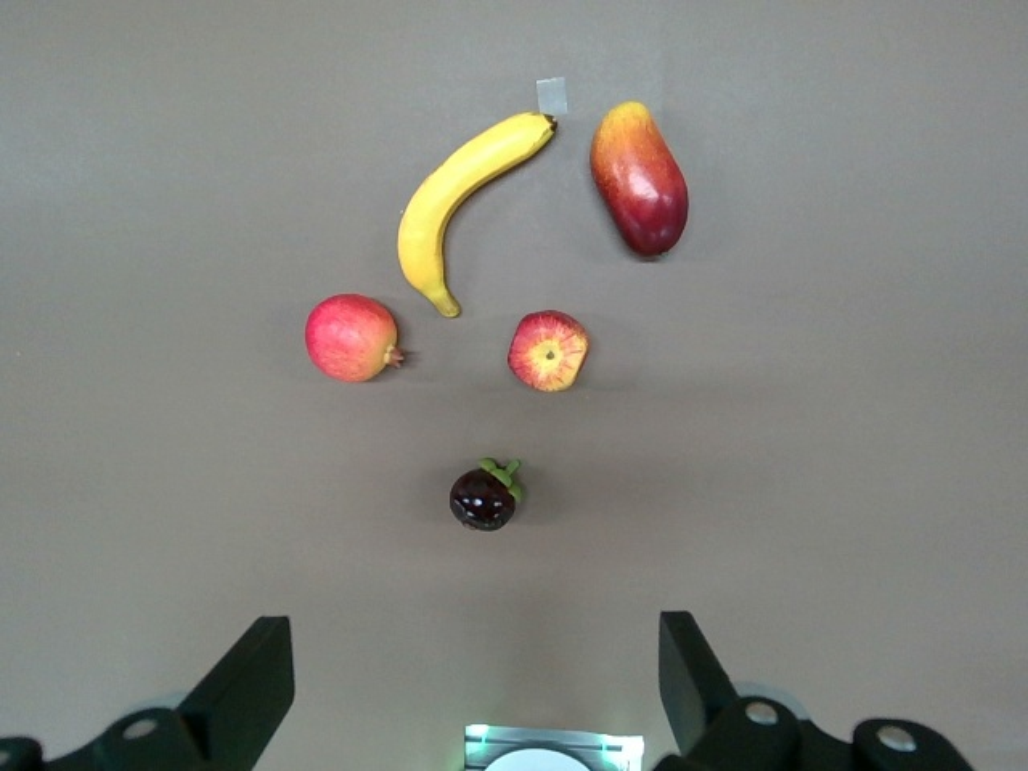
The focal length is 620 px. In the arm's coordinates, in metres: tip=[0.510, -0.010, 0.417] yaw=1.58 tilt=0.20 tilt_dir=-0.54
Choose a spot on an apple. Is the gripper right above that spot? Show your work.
Apple: pixel (548, 350)
Spot straight below the gripper: (551, 357)
Gap right in the picture ~ -0.003 m
Gap up in the picture ~ 0.005 m
Picture right, in the arm's axes = (cos(yaw), sin(yaw)) = (cos(1.58), sin(1.58)) = (-0.009, 1.000)
Picture up, in the arm's axes = (-sin(yaw), cos(yaw)) = (-1.000, -0.009)
Move = gap right * picture right + gap up * picture up = -0.003 * (-0.009, 1.000) + 0.005 * (-1.000, -0.009) = (-0.005, -0.003) m
New position = tip + move = (0.510, -0.010) + (-0.005, -0.003) = (0.505, -0.013) m
Distance to move = sqrt((-0.005)**2 + (-0.003)**2) = 0.006 m
Lined up (within 0.02 m)? 0.006 < 0.02, so yes
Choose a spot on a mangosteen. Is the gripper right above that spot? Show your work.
Mangosteen: pixel (482, 498)
Spot straight below the gripper: (551, 357)
Gap right in the picture ~ -0.063 m
Gap up in the picture ~ -0.132 m
Picture right, in the arm's axes = (cos(yaw), sin(yaw)) = (cos(1.58), sin(1.58)) = (-0.009, 1.000)
Picture up, in the arm's axes = (-sin(yaw), cos(yaw)) = (-1.000, -0.009)
Move = gap right * picture right + gap up * picture up = -0.063 * (-0.009, 1.000) + (-0.132) * (-1.000, -0.009) = (0.133, -0.062) m
New position = tip + move = (0.510, -0.010) + (0.133, -0.062) = (0.643, -0.072) m
Distance to move = sqrt(0.133**2 + (-0.062)**2) = 0.147 m
Lined up (within 0.02 m)? 0.147 >= 0.02, so no
